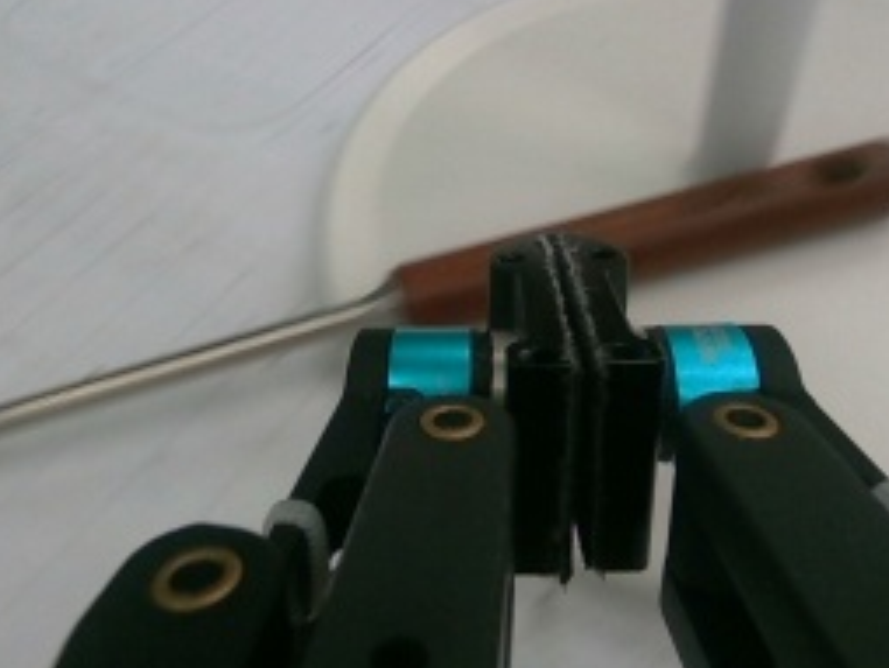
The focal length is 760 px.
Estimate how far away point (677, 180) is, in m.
0.190
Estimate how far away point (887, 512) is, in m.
0.059
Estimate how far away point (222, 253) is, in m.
0.201
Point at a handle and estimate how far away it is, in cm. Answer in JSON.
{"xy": [757, 211], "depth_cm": 16.8}
